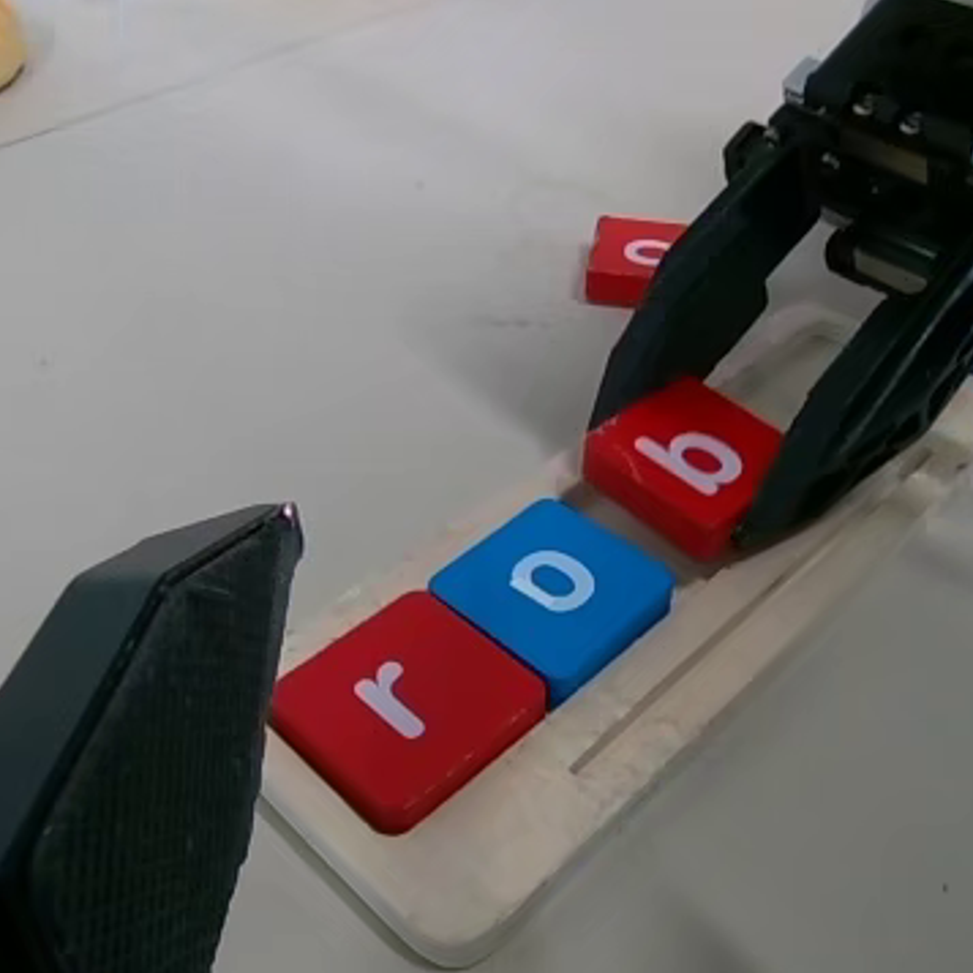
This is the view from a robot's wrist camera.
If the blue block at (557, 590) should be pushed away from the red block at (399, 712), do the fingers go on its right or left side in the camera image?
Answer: left
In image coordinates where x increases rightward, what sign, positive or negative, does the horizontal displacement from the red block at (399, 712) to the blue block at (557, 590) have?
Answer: positive
